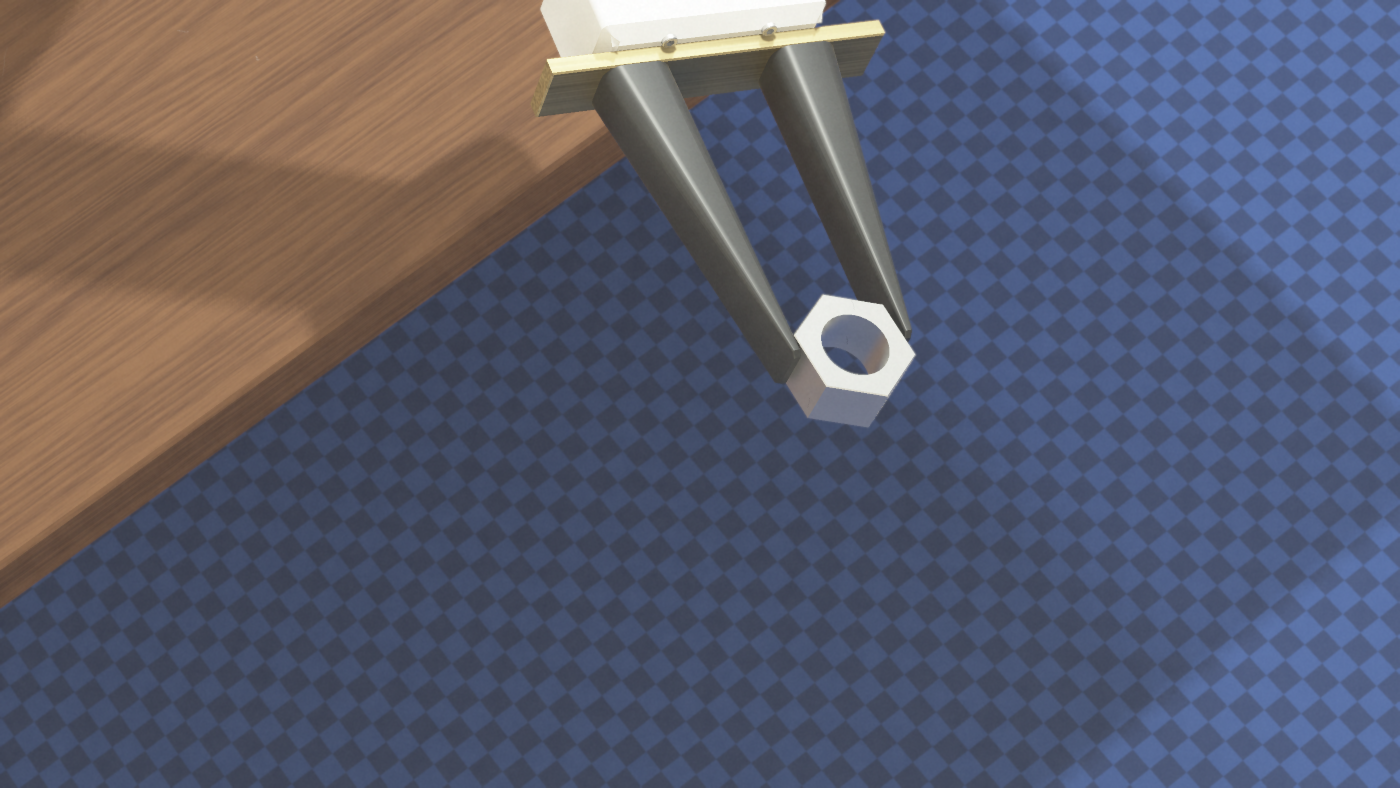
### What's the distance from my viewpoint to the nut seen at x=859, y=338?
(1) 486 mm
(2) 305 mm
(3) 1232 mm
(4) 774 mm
4

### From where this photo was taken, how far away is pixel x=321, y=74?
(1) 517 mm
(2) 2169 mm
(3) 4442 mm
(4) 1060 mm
4

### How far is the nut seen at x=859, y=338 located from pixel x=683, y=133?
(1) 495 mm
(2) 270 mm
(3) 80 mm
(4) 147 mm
3

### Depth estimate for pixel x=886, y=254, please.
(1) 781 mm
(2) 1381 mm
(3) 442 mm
1

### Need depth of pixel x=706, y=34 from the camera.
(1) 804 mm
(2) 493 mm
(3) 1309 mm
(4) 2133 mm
1

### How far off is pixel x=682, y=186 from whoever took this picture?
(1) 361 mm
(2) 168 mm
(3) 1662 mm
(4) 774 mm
4

